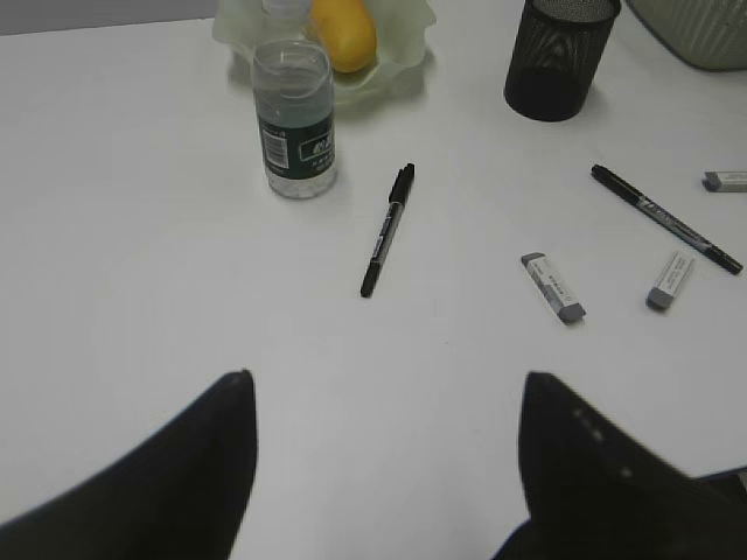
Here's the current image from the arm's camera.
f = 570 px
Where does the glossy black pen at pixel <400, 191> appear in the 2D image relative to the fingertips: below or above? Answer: above
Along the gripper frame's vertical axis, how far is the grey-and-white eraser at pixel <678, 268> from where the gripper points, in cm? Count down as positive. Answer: +8.8
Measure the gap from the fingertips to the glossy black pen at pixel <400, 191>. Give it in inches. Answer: 14.4
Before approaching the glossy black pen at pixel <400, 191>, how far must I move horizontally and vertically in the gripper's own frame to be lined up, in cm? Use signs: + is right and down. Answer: (+1.8, +4.4)
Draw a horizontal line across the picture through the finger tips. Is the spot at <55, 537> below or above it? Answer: below
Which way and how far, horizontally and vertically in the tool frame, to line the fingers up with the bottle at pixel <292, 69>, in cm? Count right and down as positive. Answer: (-6.0, -5.4)
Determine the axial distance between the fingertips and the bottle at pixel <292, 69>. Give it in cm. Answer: 30.9
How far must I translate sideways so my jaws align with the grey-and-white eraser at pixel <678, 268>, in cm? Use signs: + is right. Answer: +22.3
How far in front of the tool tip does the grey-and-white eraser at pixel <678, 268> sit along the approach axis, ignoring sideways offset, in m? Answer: 0.301
